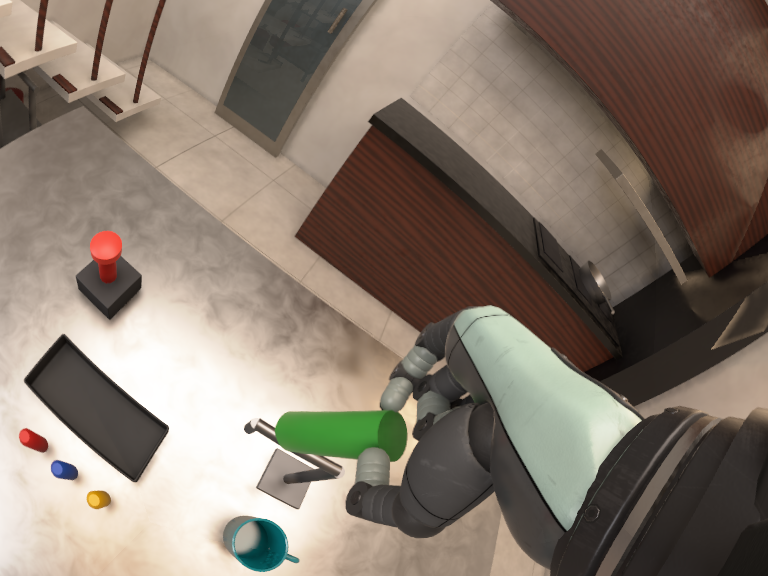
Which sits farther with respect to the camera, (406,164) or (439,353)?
(406,164)

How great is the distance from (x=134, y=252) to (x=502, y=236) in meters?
1.531

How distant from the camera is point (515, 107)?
1.766 metres

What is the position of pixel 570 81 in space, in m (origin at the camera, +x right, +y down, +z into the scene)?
(1.075, -1.191, 1.550)

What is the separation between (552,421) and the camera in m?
0.070

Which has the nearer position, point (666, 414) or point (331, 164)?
point (666, 414)

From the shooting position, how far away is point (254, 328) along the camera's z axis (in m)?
0.705

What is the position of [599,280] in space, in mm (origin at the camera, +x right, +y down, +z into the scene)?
(1486, -52, 2074)

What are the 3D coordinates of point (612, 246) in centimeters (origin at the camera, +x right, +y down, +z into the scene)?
(163.3, -29.7, 209.5)

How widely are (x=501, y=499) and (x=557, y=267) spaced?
192.8 centimetres

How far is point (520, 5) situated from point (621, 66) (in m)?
0.532

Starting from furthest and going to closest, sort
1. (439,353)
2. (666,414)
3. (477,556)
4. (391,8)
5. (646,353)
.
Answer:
(646,353)
(391,8)
(477,556)
(439,353)
(666,414)

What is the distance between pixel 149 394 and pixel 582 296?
6.729ft

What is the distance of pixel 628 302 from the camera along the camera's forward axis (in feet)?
6.802

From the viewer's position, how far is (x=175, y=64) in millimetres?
2092

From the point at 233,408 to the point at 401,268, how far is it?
150.2cm

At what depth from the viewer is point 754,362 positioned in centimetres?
131.8

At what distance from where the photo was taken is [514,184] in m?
2.080

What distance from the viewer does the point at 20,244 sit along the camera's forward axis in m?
0.430

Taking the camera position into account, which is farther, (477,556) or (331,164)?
(331,164)

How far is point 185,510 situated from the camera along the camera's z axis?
1.419ft

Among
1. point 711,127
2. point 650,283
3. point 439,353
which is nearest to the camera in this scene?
point 439,353

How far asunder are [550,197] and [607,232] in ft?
1.660
